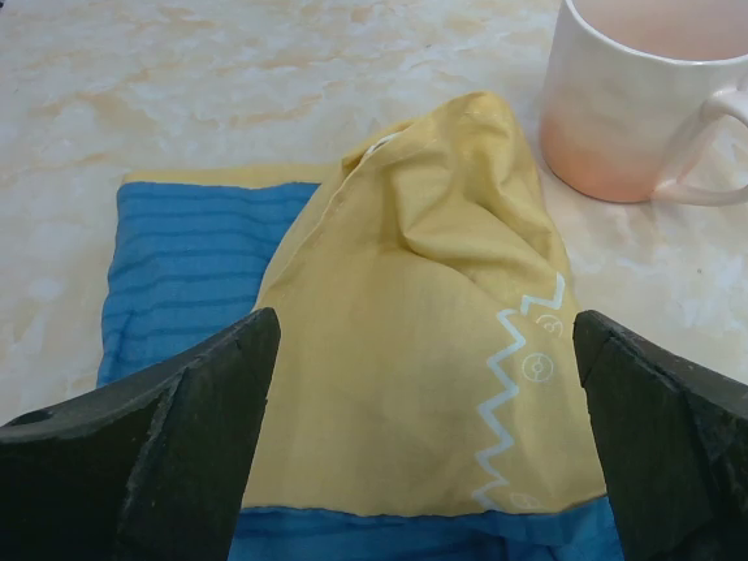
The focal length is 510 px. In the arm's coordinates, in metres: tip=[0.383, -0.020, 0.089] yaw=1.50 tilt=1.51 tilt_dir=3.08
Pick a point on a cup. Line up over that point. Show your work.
Cup: at (666, 30)
Going straight down, the gripper lands at: (431, 383)
Offset right in the picture ≈ 0.118 m
Offset up in the picture ≈ 0.167 m
Picture right, in the arm's axes = (cos(yaw), sin(yaw)) = (cos(1.50), sin(1.50)) = (0.071, 0.997)
Picture up, in the arm's axes = (-sin(yaw), cos(yaw)) = (-0.997, 0.071)
Move = offset right × picture right + offset up × picture up = 0.118 × (0.071, 0.997) + 0.167 × (-0.997, 0.071) = (-0.158, 0.130) m
Goal = tip + move = (0.383, -0.020) + (-0.158, 0.130) = (0.225, 0.110) m
Length of the move = √((-0.158)² + 0.130²) = 0.205 m
Lined up to begin with (within 0.02 m)? 0.205 ≥ 0.02, so no
